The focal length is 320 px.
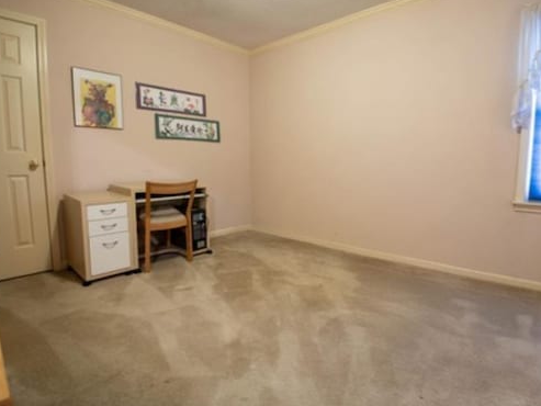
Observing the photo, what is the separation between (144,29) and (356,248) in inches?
123

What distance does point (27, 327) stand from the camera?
204 centimetres

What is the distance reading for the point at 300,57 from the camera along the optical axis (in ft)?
12.0

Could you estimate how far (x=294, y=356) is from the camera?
166 centimetres

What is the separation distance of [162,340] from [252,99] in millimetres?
3260

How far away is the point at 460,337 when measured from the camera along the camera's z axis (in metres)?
1.76

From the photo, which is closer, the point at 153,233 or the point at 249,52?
the point at 153,233

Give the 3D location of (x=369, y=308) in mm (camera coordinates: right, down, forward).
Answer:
(668, 708, 2129)

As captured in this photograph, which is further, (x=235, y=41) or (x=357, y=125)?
(x=235, y=41)

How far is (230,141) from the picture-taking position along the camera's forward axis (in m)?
4.21

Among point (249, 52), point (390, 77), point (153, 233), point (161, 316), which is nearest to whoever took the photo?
point (161, 316)

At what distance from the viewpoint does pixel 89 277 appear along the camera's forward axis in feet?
8.74

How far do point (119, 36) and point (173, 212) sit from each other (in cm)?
176

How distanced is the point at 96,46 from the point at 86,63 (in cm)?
19

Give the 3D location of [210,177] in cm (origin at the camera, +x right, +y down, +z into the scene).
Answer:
(-73, -32, 407)

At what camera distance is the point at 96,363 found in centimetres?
168

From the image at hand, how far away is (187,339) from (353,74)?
2.77m

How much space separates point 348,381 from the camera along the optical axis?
1462 mm

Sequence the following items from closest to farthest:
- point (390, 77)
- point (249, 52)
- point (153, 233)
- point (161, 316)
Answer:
point (161, 316)
point (390, 77)
point (153, 233)
point (249, 52)

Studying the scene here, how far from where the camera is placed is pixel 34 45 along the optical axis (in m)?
2.76

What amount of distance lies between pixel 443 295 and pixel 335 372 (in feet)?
4.05

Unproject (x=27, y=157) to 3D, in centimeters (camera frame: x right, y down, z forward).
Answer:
(-198, -38, 284)

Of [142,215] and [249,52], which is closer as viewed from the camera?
[142,215]
